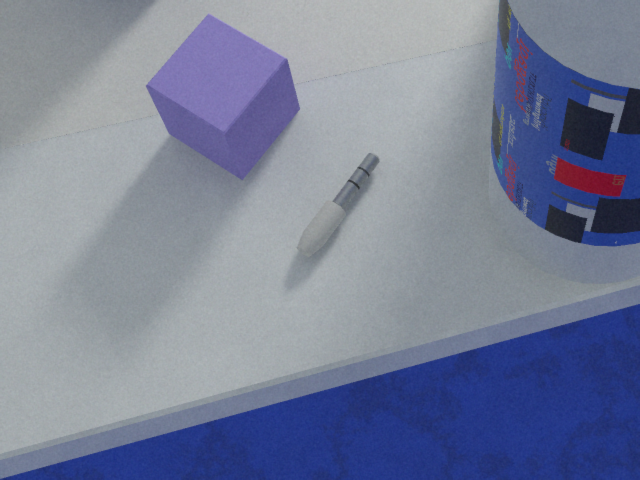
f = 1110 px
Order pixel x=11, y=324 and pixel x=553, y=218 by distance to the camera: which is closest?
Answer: pixel x=553, y=218
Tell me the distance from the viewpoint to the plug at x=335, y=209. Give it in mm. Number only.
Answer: 475
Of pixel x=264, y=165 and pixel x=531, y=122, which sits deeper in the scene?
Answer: pixel x=264, y=165
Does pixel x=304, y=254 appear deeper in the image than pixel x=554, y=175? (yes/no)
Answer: Yes
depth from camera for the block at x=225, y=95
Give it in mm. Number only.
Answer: 465
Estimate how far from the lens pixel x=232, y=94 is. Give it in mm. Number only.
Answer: 464
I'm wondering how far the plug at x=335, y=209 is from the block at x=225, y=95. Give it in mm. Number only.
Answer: 67
